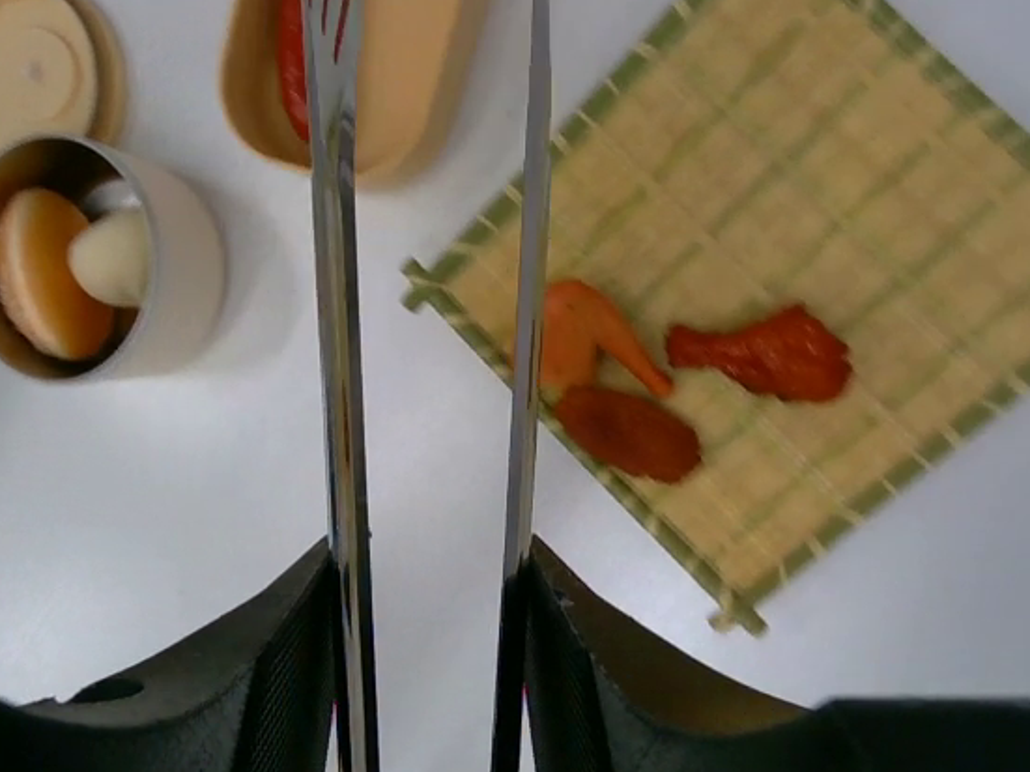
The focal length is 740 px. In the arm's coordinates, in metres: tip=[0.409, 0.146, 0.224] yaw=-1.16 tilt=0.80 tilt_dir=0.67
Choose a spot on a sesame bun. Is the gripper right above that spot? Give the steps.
Sesame bun: pixel (55, 313)
Spot straight below the gripper: (547, 444)
Gap right in the picture ≈ -0.235 m
Gap up in the picture ≈ 0.062 m
Picture right, in the arm's axes = (cos(yaw), sin(yaw)) = (cos(-1.16), sin(-1.16)) = (0.399, -0.917)
Picture up, in the arm's axes = (-sin(yaw), cos(yaw)) = (0.917, 0.399)
Move = gap right × picture right + gap up × picture up = -0.235 × (0.399, -0.917) + 0.062 × (0.917, 0.399) = (-0.037, 0.240) m
New position = tip + move = (0.409, 0.146) + (-0.037, 0.240) = (0.372, 0.386) m
Length of the move = √((-0.037)² + 0.240²) = 0.243 m
Lined up (within 0.02 m)? 0.243 ≥ 0.02, so no
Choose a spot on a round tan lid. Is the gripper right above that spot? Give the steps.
Round tan lid: pixel (17, 66)
Spot straight below the gripper: (547, 444)
Gap right in the picture ≈ -0.285 m
Gap up in the picture ≈ 0.195 m
Picture right, in the arm's axes = (cos(yaw), sin(yaw)) = (cos(-1.16), sin(-1.16)) = (0.399, -0.917)
Picture up, in the arm's axes = (-sin(yaw), cos(yaw)) = (0.917, 0.399)
Move = gap right × picture right + gap up × picture up = -0.285 × (0.399, -0.917) + 0.195 × (0.917, 0.399) = (0.065, 0.339) m
New position = tip + move = (0.409, 0.146) + (0.065, 0.339) = (0.474, 0.485) m
Length of the move = √(0.065² + 0.339²) = 0.345 m
Lined up (within 0.02 m)? 0.345 ≥ 0.02, so no
